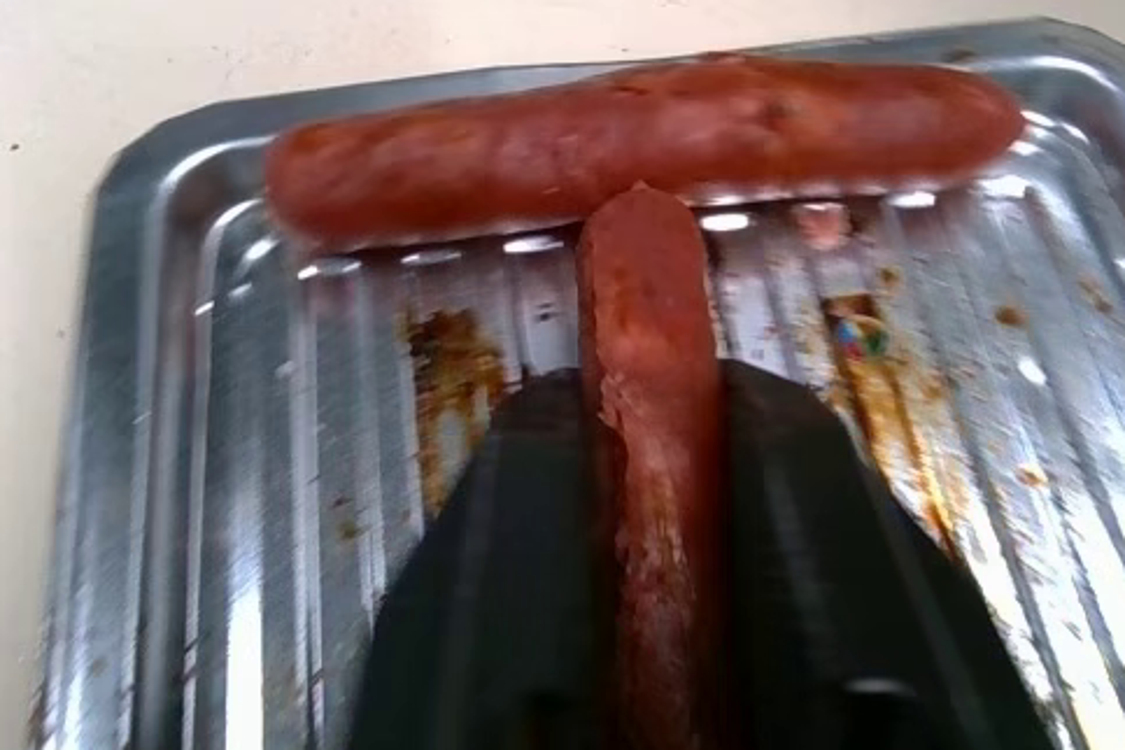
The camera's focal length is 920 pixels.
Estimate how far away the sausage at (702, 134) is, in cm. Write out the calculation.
Actual size ~ 10.1 cm
Opposite edges: (265, 181), (1013, 101)
Apparent size = sqrt((1013 - 265)**2 + (181 - 101)**2) = 752 px
Depth = focal length * actual size / apparent size = 920 * 10.1 / 752 = 12.4 cm
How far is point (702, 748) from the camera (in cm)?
7.3
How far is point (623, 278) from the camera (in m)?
0.098
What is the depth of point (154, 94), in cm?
14.5
